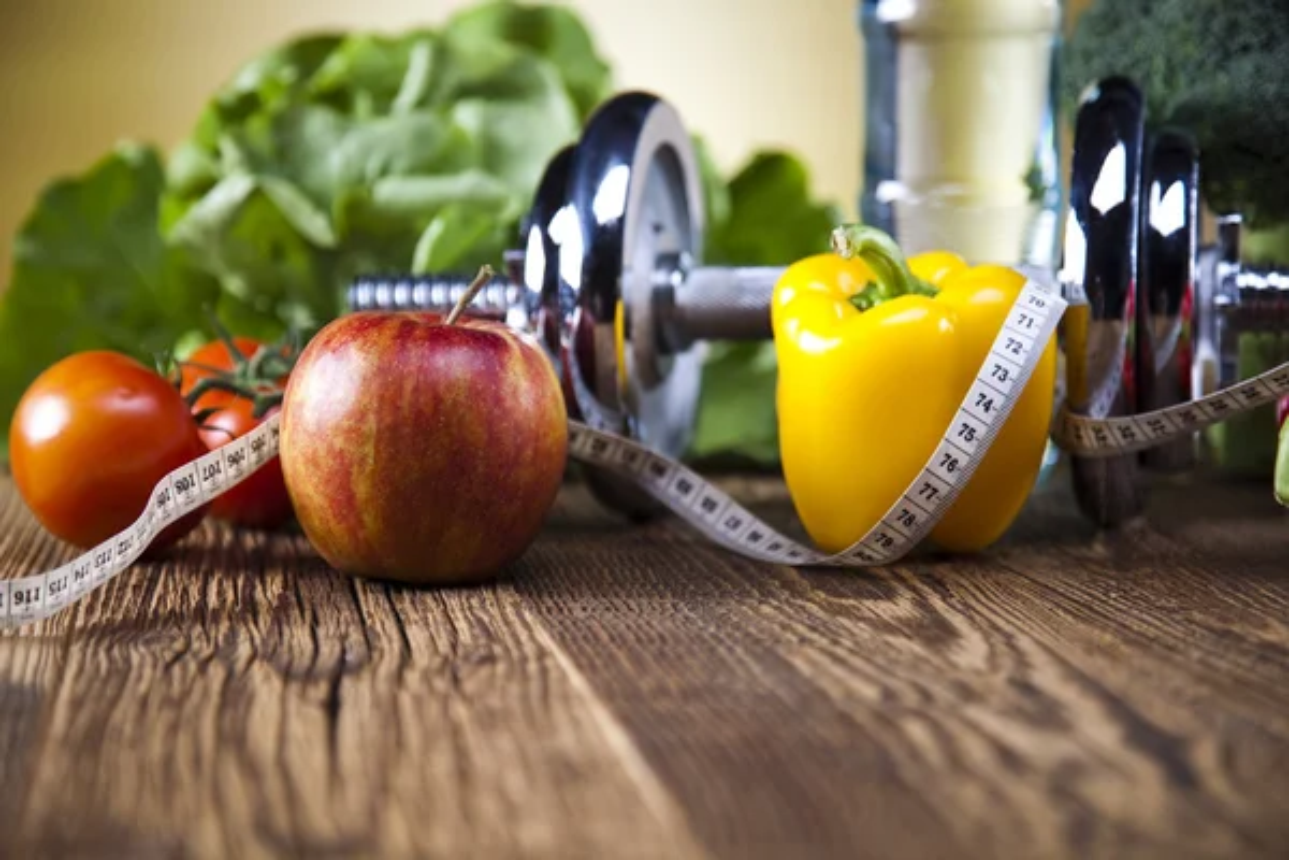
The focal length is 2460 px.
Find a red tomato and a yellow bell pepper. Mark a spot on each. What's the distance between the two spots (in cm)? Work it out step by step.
Red tomato: at (99, 446), depth ≈ 72.3 cm
Yellow bell pepper: at (896, 385), depth ≈ 70.0 cm
Gap in the image plane ≈ 23.2 cm
Depth gap = 72.3 - 70.0 = 2.3 cm
Total distance = √(gap in the image plane² + depth gap²) = √(23.2² + 2.3²) = 23.3 cm
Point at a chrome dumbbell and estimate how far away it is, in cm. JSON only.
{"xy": [615, 282], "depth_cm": 74.3}
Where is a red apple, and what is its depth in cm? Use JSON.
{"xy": [422, 446], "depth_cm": 67.1}
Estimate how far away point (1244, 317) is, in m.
0.759
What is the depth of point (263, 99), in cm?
103.0
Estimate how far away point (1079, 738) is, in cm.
54.7
